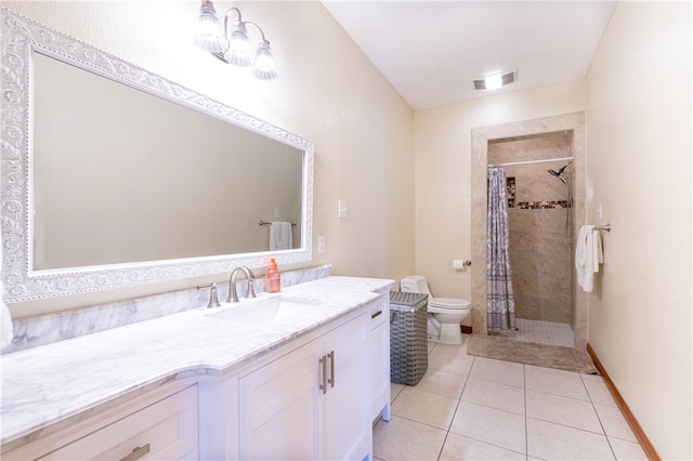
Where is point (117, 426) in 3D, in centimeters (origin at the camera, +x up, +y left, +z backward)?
(-37, 44, -60)

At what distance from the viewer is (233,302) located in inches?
51.4

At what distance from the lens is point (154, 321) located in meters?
1.04

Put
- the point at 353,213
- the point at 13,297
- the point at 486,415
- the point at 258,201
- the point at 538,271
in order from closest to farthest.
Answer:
the point at 13,297, the point at 258,201, the point at 486,415, the point at 353,213, the point at 538,271

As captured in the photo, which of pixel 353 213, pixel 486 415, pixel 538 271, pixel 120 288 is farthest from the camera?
pixel 538 271

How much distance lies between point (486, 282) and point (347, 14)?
2.72 metres

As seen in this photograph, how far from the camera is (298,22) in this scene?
1821 millimetres

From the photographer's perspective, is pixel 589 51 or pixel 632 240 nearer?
pixel 632 240

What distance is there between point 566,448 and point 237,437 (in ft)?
5.60

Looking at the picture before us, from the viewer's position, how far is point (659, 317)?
1.39m

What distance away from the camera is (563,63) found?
2633 mm

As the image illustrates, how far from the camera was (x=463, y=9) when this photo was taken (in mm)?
2020

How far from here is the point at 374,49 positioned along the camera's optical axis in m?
2.48

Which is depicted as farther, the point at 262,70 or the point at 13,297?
the point at 262,70

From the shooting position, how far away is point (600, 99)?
2.39 meters

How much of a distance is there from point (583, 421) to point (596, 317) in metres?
1.09

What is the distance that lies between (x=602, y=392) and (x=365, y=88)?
2.79 metres

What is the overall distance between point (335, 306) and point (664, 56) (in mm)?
1792

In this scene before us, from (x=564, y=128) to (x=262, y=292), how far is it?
3092 mm

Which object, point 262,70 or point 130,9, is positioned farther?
point 262,70

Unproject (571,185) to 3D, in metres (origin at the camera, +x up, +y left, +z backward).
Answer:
(0.49, -2.47, -3.44)

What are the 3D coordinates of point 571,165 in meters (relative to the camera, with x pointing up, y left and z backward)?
(0.71, -2.44, -3.40)

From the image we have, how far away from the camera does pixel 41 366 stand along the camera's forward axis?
2.27 ft
